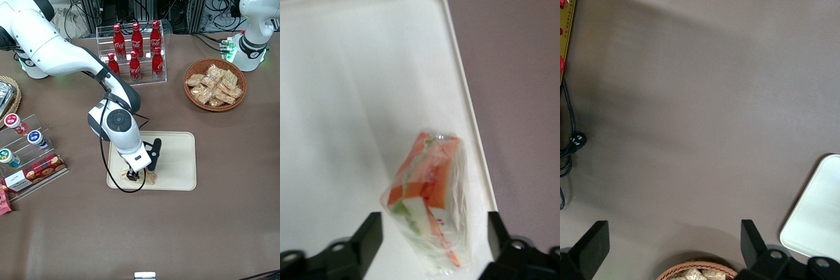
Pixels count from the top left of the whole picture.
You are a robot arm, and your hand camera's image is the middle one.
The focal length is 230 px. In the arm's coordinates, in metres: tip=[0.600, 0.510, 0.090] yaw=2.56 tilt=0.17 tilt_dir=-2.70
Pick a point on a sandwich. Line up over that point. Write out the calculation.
Sandwich: pixel (430, 193)
Where the gripper would land: (436, 217)
Offset right in the image ≈ -0.004 m
Offset up in the image ≈ 0.019 m
Image right, in the arm's axes = (cos(yaw), sin(yaw)) = (cos(2.56), sin(2.56)) = (-0.836, 0.549)
Image up, in the arm's axes = (-sin(yaw), cos(yaw)) = (-0.549, -0.836)
Move = offset right × image right + offset up × image up = -0.004 × (-0.836, 0.549) + 0.019 × (-0.549, -0.836) = (-0.007, -0.018) m
Goal = tip + move = (0.600, 0.510) + (-0.007, -0.018) = (0.593, 0.492) m
Length of the move = √((-0.007)² + (-0.018)²) = 0.019 m
Already lined up (within 0.02 m)? 0.019 < 0.02, so yes
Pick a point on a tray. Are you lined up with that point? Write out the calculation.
Tray: pixel (331, 87)
Where the gripper would land: (436, 217)
Offset right in the image ≈ -0.111 m
Offset up in the image ≈ 0.114 m
Image right, in the arm's axes = (cos(yaw), sin(yaw)) = (cos(2.56), sin(2.56)) = (-0.836, 0.549)
Image up, in the arm's axes = (-sin(yaw), cos(yaw)) = (-0.549, -0.836)
Move = offset right × image right + offset up × image up = -0.111 × (-0.836, 0.549) + 0.114 × (-0.549, -0.836) = (0.030, -0.156) m
Goal = tip + move = (0.600, 0.510) + (0.030, -0.156) = (0.630, 0.354) m
Length of the move = √(0.030² + (-0.156)²) = 0.159 m
Lined up (within 0.02 m)? 0.159 ≥ 0.02, so no
